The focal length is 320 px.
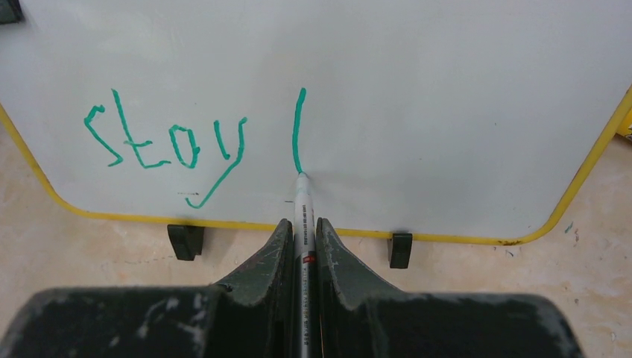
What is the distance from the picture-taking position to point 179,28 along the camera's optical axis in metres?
0.155

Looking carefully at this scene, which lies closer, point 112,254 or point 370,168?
point 370,168

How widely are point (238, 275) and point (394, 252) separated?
15.9cm

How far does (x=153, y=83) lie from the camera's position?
0.569 ft

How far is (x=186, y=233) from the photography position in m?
0.227

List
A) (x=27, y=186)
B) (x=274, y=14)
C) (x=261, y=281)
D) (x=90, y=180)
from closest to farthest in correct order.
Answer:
(x=261, y=281) < (x=274, y=14) < (x=90, y=180) < (x=27, y=186)

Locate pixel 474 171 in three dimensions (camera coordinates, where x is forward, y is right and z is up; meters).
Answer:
(0.189, 0.093, 0.005)

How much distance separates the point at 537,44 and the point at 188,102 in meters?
0.176

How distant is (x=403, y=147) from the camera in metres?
0.184

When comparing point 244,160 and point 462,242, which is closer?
point 244,160

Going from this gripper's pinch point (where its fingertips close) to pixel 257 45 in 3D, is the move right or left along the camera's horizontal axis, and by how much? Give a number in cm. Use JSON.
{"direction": "left", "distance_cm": 2.5}

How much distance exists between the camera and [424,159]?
0.188m

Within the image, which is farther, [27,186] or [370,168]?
[27,186]

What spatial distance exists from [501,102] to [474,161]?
0.119 ft

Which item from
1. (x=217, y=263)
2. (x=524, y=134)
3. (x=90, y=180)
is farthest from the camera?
(x=217, y=263)

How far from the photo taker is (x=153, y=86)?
6.87 inches

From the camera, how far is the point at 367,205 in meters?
0.212

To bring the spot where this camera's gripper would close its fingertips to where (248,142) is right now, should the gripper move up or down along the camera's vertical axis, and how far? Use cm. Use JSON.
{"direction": "up", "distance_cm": 4.3}

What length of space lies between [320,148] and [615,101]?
0.151 metres

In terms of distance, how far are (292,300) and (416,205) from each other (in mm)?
132

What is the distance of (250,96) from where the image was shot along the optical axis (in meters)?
0.174

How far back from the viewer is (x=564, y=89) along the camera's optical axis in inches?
6.16

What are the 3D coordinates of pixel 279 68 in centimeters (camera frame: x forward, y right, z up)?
(16.3, -1.9, 5.7)

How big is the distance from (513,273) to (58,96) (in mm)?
324

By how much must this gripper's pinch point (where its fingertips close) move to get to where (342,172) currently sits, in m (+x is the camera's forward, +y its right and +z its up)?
(0.049, 0.020, 0.026)

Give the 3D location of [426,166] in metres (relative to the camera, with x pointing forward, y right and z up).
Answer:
(0.190, 0.065, 0.009)

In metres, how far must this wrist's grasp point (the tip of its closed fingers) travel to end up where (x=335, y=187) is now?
0.061
